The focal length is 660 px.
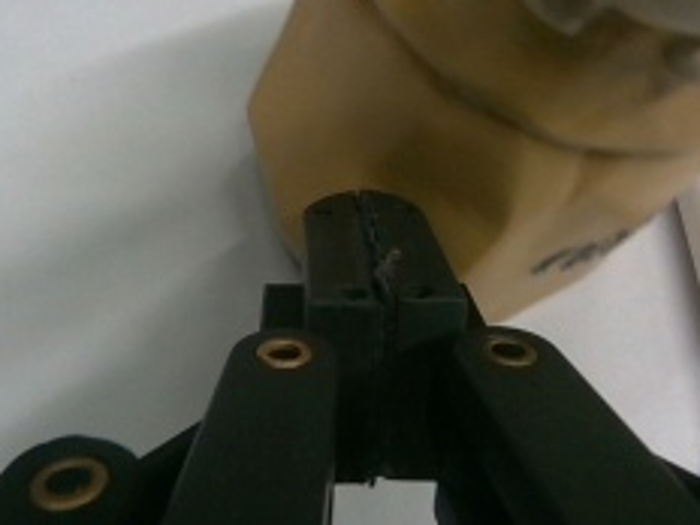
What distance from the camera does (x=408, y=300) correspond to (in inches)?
3.01

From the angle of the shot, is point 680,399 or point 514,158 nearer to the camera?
point 514,158

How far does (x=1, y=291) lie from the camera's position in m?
0.114

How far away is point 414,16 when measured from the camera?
0.079 metres

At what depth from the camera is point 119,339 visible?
4.55 inches

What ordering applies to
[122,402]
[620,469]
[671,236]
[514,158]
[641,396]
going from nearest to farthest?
[620,469]
[514,158]
[122,402]
[641,396]
[671,236]

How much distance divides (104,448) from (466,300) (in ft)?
0.152

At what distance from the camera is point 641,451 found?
0.200 feet

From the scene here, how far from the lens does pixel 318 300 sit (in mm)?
77

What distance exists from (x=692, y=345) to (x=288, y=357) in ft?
0.351

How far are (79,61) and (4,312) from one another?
0.062 metres

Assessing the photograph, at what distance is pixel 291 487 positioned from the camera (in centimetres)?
5.5

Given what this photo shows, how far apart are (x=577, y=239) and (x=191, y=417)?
6.9 centimetres

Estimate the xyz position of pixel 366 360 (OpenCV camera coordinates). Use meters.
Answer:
(0.002, 0.011, 0.078)

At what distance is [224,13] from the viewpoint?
159mm

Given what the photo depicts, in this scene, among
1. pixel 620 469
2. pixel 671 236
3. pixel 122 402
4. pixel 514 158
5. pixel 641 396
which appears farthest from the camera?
pixel 671 236

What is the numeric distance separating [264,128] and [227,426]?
7.4cm

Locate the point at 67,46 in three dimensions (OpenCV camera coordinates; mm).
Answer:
(-65, -49, 142)

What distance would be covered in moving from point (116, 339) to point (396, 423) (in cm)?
5.9

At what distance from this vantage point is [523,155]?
0.082 metres

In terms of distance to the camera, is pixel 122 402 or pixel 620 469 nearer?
pixel 620 469

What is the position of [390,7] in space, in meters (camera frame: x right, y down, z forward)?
(0.005, -0.032, 0.081)
